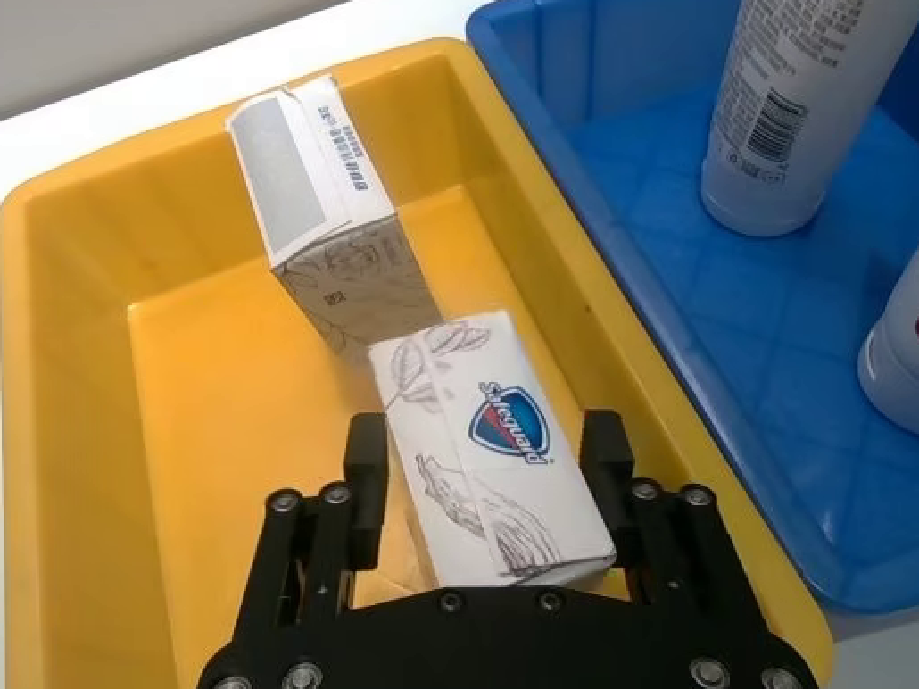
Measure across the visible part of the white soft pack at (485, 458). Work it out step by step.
Actual size ≈ 3.5 cm
Edges: (407, 483), (562, 435)
Size in the image = √((562 − 407)² + (483 − 435)²) = 162 px
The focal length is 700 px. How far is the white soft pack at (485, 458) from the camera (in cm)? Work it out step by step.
Distance = focal length × actual size ÷ size in the image = 700 × 3.5 ÷ 162 = 15.1 cm
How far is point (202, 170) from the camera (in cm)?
26.0
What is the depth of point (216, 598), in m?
0.24
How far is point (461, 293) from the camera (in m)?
0.28
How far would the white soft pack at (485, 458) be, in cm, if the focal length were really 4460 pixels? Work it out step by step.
Distance = focal length × actual size ÷ size in the image = 4460 × 3.5 ÷ 162 = 96.4 cm
